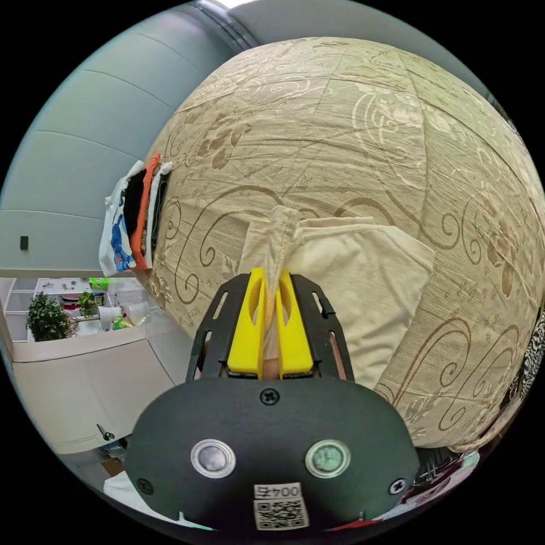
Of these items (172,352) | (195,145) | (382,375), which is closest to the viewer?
(382,375)

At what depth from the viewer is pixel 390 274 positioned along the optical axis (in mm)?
221

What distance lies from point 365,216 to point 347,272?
4.19 inches

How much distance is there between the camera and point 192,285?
0.394 m

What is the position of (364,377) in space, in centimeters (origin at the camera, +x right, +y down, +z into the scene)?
(17.0, 19.1, 23.3)

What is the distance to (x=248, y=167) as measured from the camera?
0.333 m

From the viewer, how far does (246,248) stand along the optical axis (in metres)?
0.312

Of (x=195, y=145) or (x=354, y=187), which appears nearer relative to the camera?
(x=354, y=187)

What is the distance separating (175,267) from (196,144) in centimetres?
45.4

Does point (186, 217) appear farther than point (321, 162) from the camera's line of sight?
Yes

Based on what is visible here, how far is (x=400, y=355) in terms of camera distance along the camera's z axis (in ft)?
0.693

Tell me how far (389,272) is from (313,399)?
257 mm

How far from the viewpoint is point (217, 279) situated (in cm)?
36.2

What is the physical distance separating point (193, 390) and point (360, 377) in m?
0.309

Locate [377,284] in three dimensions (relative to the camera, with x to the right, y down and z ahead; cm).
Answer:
(17.2, 1.3, 23.1)

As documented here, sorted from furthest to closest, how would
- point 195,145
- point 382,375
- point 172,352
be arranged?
point 172,352 → point 195,145 → point 382,375

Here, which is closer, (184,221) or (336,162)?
(336,162)

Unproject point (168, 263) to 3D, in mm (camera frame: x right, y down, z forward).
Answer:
(-340, -41, 443)

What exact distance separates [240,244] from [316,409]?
33.1 cm

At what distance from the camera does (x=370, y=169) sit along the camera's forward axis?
0.233 metres

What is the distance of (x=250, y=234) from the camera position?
1.017 feet

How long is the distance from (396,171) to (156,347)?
9.165 ft

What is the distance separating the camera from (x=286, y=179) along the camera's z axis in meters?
0.296
